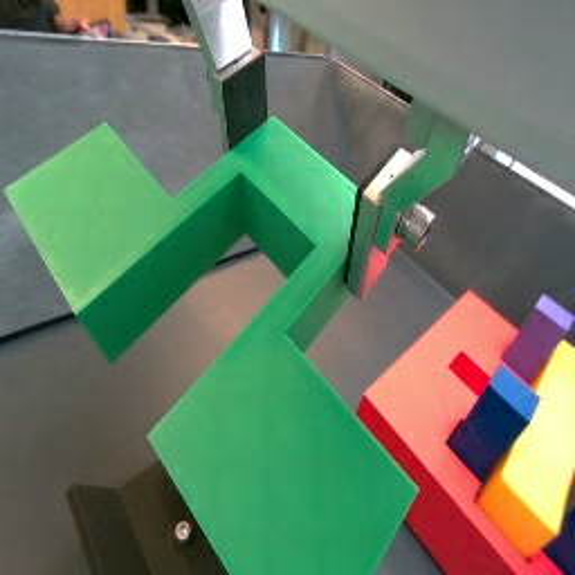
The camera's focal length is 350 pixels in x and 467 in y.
What's the z-distance of the spot at [207, 414] from the camera in m?
Depth: 0.103 m.
How far away from the viewer does the spot at [405, 497] sit in m?
0.094 m.
Does the spot at [138, 196] sit beyond the 0.063 m mark from the camera?
Yep.
Which one is more in the foreground, the spot at [106, 205] or the spot at [378, 106]?
The spot at [106, 205] is closer to the camera.
Less than 0.04 m from the camera: is that where the spot at [304, 515] is?
Nope.
